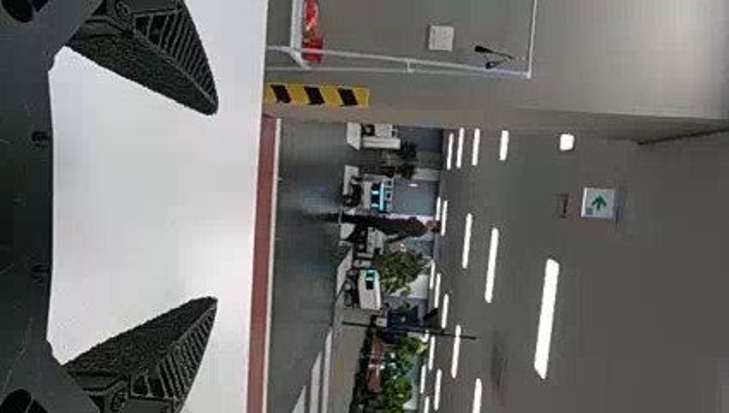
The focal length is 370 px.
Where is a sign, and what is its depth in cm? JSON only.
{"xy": [599, 197], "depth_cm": 280.6}
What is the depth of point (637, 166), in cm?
265.7
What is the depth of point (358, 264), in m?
9.08
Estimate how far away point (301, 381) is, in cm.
451.6
